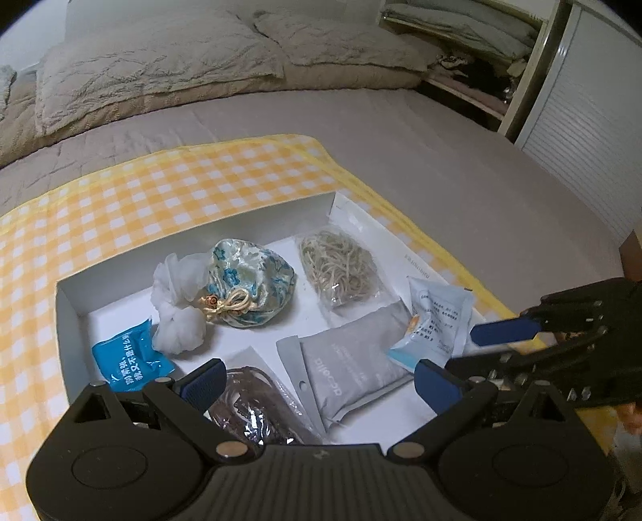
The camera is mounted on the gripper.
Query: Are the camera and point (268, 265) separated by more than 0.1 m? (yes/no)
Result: yes
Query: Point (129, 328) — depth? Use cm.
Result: Its depth is about 22.1 cm.
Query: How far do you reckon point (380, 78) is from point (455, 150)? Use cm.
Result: I get 52.6 cm.
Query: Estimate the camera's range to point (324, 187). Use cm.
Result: Somewhere near 43.2 cm.
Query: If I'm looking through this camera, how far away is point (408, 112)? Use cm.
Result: Maybe 81.4 cm.
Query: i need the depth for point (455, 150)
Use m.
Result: About 0.684 m.
